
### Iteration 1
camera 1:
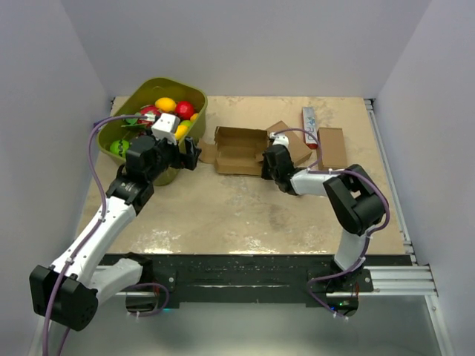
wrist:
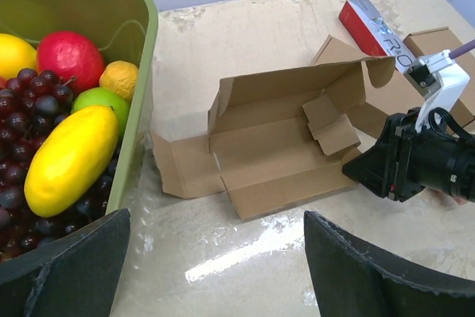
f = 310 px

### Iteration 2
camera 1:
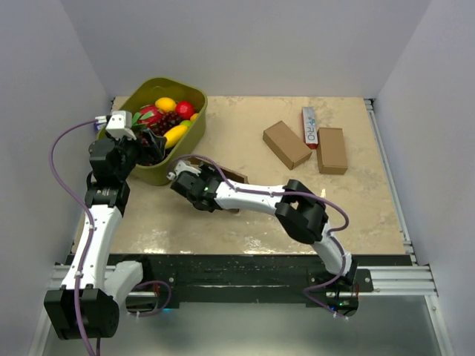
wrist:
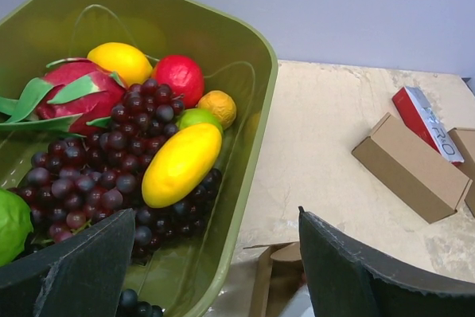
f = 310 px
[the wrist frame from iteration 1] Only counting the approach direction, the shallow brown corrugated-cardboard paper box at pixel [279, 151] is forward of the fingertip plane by 23 cm.
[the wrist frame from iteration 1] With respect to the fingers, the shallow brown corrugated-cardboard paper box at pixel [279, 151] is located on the right.
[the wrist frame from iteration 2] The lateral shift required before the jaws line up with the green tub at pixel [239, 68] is 2 cm right.
